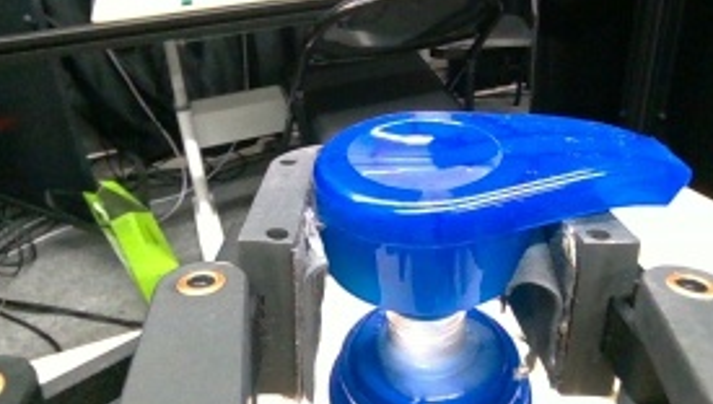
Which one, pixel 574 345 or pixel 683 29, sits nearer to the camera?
pixel 574 345

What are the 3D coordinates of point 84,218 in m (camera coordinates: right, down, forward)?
(-0.677, 0.040, 1.406)

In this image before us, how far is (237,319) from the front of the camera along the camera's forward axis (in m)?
0.066

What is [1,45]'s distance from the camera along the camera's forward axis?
2.811 ft

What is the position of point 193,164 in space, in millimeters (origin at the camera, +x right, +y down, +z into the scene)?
(-476, -112, 1641)

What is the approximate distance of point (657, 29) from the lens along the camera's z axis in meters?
1.223

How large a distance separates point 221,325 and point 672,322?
52 mm

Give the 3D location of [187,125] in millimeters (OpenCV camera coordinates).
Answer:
(-471, -216, 1566)

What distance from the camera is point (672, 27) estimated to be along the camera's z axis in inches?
48.39

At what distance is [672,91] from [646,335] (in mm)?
1522

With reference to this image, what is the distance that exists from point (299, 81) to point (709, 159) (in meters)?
1.001

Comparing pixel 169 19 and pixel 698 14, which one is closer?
pixel 169 19

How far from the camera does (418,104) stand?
129.5cm

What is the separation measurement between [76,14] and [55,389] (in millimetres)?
1824

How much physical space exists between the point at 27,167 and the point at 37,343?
0.538 meters

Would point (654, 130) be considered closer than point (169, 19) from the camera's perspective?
No

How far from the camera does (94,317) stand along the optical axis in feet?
4.743

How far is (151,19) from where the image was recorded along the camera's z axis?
0.927 metres

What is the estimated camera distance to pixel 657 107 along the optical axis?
1331 millimetres

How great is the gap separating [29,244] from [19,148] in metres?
0.311

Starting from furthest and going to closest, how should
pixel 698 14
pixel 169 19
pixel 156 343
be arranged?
pixel 698 14, pixel 169 19, pixel 156 343

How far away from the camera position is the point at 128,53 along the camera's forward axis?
1780 millimetres

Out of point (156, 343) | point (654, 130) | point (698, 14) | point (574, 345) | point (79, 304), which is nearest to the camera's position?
point (156, 343)
